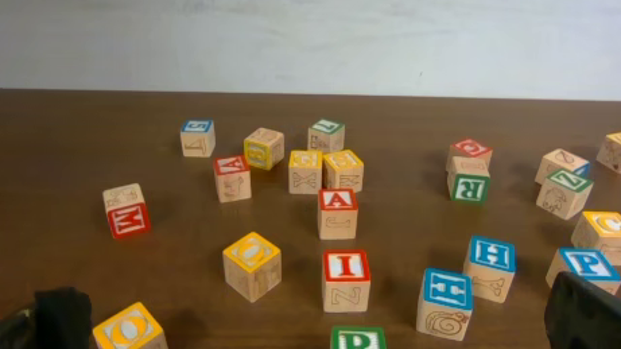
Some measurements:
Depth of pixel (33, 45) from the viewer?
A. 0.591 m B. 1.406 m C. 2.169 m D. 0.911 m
A.
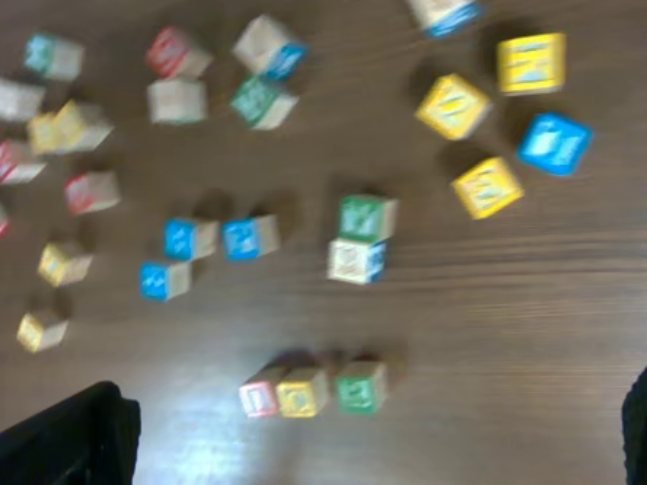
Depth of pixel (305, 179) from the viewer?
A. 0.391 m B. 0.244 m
A.
